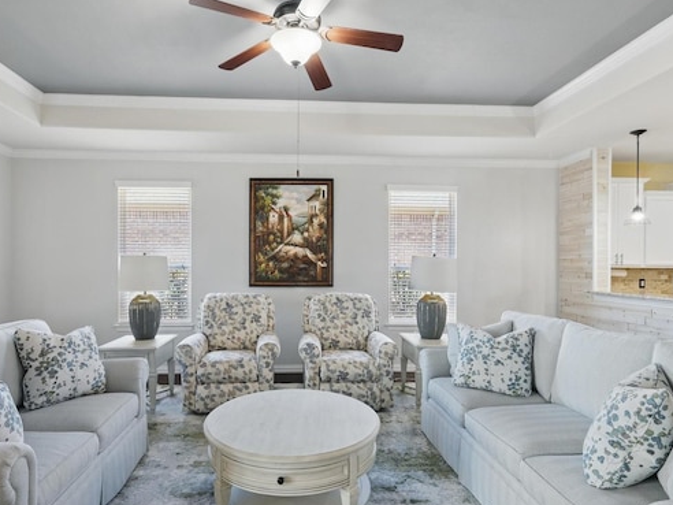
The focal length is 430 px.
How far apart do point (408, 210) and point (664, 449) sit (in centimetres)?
356

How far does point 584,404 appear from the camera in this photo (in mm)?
2302

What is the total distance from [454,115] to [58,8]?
3145 mm

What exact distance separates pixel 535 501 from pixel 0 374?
2.65 meters

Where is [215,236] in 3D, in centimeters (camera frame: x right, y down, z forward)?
(-132, -17, 456)

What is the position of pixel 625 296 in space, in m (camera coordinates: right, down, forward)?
(2.63, 0.41, 4.07)

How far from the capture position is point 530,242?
5.02 m

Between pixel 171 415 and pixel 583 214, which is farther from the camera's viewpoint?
pixel 583 214

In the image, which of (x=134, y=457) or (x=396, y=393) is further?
(x=396, y=393)

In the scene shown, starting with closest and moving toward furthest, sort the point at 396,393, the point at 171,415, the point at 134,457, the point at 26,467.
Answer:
the point at 26,467 < the point at 134,457 < the point at 171,415 < the point at 396,393

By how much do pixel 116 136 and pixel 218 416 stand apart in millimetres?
2875

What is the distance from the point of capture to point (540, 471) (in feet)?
5.84

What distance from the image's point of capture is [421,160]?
4847 mm

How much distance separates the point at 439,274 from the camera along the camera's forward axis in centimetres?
390

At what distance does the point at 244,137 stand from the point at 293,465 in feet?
9.72

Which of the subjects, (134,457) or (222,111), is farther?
(222,111)

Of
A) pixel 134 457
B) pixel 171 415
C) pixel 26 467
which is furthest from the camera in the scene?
pixel 171 415

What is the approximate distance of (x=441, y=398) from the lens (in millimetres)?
2838

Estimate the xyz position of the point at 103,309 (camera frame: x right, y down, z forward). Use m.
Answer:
(-2.51, 0.62, 4.40)

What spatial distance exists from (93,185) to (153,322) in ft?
5.95

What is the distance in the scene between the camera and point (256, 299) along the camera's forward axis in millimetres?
4102

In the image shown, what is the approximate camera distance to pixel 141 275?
11.9ft

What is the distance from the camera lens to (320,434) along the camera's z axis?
2.07m
